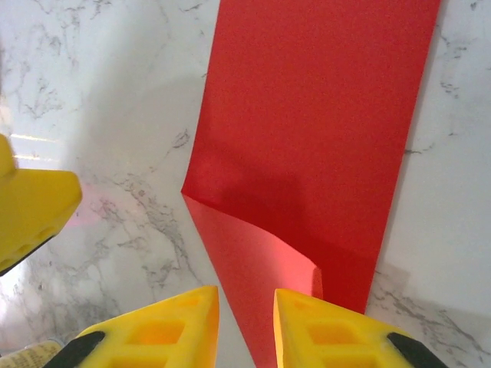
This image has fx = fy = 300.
Query: Does the extended centerline of the gripper come within 3cm of the red paper near x=312, y=82? Reply YES or NO.
Result: NO
